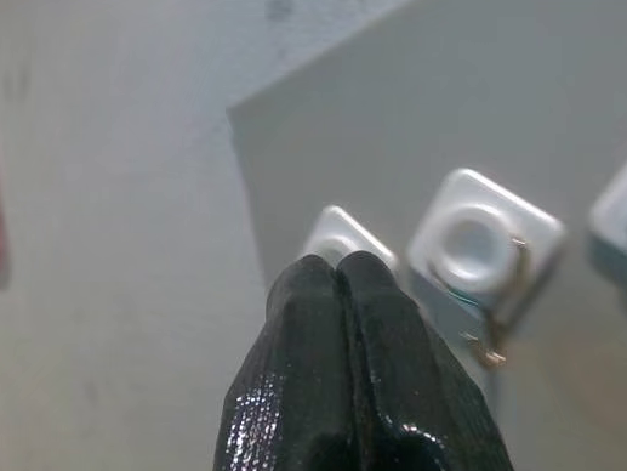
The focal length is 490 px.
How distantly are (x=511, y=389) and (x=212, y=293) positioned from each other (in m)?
0.168

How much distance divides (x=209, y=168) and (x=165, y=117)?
51 mm

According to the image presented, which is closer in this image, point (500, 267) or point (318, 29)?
point (500, 267)

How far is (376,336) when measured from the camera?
0.221 ft

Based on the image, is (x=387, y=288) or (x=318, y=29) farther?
(x=318, y=29)

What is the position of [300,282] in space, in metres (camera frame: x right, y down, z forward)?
(-0.002, 0.008, 0.081)

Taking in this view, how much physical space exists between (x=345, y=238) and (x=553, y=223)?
0.077m

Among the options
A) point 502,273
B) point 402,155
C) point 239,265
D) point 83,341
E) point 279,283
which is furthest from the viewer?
point 83,341

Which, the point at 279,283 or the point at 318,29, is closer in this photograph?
the point at 279,283

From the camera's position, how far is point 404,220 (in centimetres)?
18.1

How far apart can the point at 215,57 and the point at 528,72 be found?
0.162m

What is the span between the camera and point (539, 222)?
0.484 feet

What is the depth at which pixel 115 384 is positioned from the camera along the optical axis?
37.0cm

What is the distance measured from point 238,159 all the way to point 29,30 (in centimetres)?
29.4

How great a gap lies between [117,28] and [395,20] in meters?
0.216

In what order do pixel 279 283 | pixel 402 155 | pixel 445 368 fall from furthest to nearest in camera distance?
pixel 402 155, pixel 279 283, pixel 445 368

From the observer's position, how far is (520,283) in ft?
0.501

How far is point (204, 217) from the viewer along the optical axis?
0.898 feet

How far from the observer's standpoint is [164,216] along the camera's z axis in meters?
0.303

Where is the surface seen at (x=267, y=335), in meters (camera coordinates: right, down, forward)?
(-0.007, 0.014, 0.070)

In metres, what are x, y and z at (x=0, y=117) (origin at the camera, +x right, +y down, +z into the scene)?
(-0.309, -0.117, 0.482)

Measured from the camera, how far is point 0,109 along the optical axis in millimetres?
480

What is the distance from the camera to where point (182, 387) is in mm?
304
